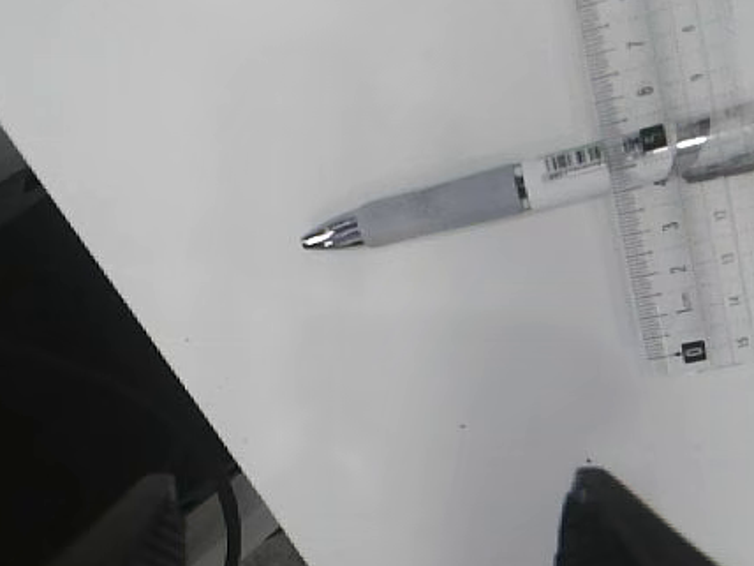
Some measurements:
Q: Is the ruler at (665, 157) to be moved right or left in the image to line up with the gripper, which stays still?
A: Left.
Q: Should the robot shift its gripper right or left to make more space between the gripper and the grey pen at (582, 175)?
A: Left.
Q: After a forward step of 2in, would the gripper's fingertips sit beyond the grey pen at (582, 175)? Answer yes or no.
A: No.
